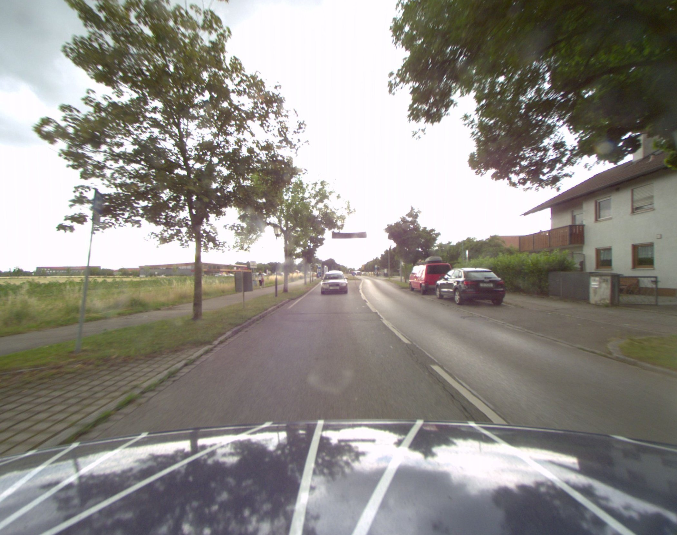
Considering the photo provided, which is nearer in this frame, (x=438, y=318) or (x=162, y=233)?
(x=162, y=233)

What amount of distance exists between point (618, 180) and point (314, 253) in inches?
872

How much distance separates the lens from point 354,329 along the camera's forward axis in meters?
8.18

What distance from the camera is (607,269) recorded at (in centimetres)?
1718

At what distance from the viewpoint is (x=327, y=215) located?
1844 cm

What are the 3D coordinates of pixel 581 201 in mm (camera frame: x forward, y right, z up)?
(19857, 15415, 4157)

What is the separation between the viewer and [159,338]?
6.51 metres

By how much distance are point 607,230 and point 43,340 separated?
80.4 feet

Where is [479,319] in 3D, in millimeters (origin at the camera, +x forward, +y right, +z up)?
(10105, 4668, -1744)

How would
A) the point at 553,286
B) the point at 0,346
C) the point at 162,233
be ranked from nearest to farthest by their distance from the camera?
1. the point at 0,346
2. the point at 162,233
3. the point at 553,286

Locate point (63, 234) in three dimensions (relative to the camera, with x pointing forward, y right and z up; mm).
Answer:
(6564, -6545, 771)

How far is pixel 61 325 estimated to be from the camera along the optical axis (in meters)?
8.30

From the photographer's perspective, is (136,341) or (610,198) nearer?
(136,341)

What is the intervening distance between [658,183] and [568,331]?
12.0 metres

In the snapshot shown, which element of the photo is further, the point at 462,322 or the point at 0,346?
the point at 462,322

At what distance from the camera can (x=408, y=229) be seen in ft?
83.5

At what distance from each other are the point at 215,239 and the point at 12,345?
558 centimetres

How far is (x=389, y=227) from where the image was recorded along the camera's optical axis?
25481mm

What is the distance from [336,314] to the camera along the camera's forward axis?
10993 millimetres

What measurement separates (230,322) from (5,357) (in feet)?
15.3

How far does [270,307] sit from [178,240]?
4488 mm

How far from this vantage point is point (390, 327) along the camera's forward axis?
27.9ft

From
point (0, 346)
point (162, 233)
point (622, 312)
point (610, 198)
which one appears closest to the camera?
point (0, 346)
